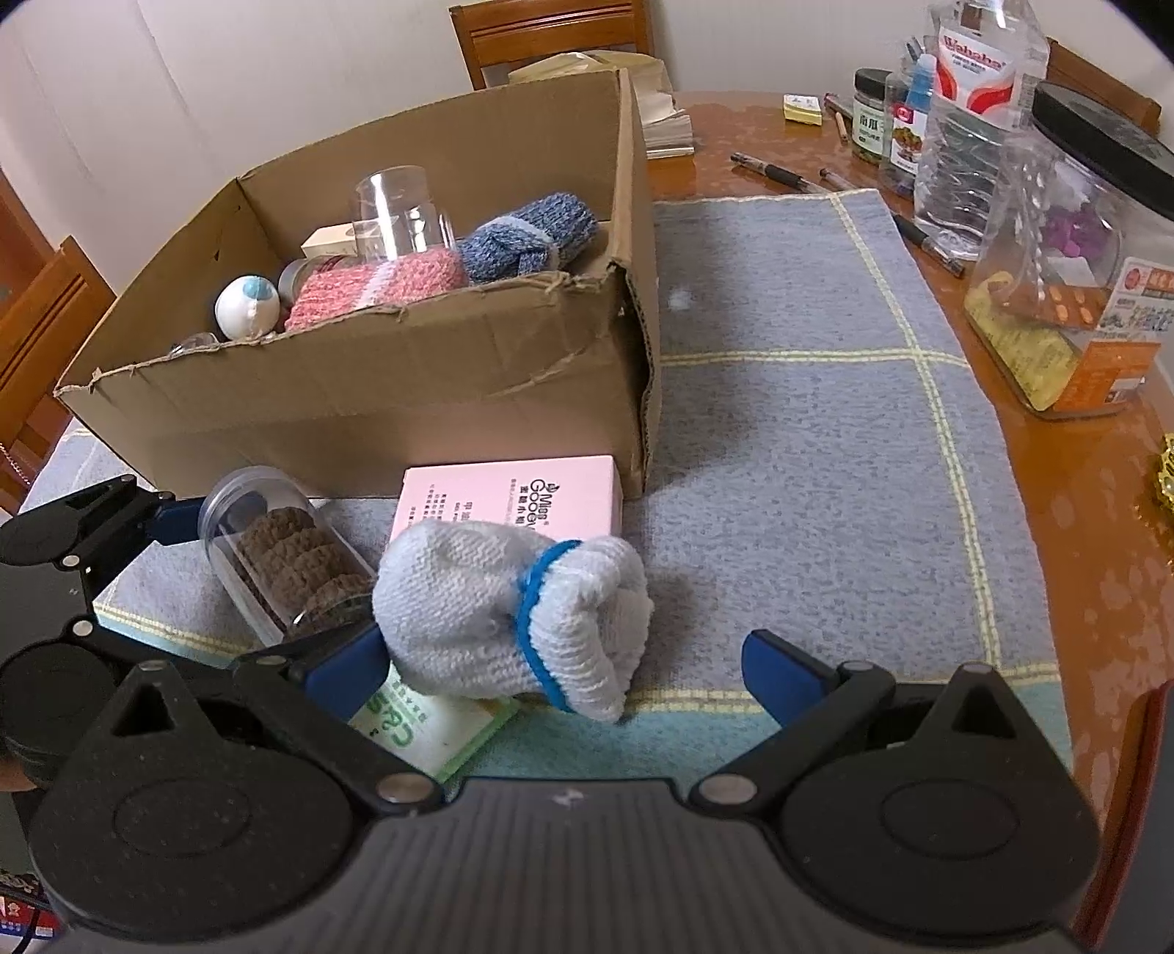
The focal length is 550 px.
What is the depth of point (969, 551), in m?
0.169
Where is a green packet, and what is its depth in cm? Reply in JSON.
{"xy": [434, 733], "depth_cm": 15.8}
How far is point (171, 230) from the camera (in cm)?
119.0
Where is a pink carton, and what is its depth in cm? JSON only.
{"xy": [569, 498], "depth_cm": 18.3}
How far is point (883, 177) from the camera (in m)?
0.319
